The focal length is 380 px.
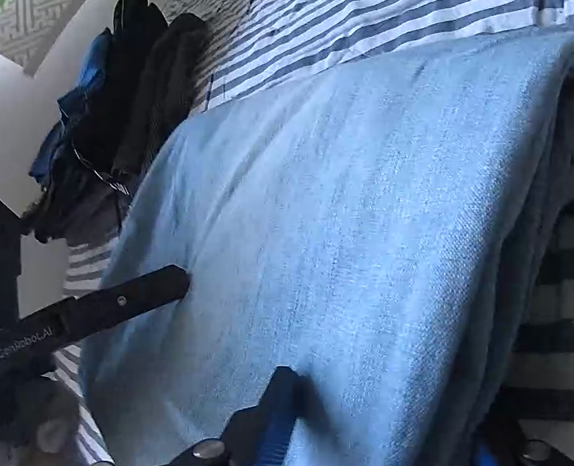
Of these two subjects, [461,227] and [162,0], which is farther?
[162,0]

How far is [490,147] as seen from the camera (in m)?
0.073

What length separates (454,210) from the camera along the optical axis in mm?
76

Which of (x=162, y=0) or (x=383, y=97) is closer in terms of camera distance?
(x=383, y=97)

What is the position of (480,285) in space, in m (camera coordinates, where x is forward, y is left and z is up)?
(0.071, -0.039, -0.010)

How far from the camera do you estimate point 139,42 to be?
360 mm

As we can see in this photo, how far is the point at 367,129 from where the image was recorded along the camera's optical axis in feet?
0.358

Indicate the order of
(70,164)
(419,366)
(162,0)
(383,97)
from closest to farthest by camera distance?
1. (419,366)
2. (383,97)
3. (70,164)
4. (162,0)

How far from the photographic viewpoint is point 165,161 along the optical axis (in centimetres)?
22.9

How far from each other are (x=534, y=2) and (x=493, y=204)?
0.130m

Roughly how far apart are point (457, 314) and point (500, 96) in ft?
0.167

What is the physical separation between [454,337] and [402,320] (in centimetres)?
1.3

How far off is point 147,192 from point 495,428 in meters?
0.222

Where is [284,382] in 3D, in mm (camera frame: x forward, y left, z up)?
(99, 2, -40)

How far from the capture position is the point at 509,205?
0.069 meters

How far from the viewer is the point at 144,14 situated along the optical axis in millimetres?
368

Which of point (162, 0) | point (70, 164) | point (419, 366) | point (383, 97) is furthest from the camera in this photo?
point (162, 0)

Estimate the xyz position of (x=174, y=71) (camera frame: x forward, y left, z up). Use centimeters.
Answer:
(37.4, 12.7, 17.2)

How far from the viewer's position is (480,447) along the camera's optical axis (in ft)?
0.222

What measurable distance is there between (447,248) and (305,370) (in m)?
0.054

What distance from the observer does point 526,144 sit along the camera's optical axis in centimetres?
6.9

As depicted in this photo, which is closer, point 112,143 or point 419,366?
point 419,366
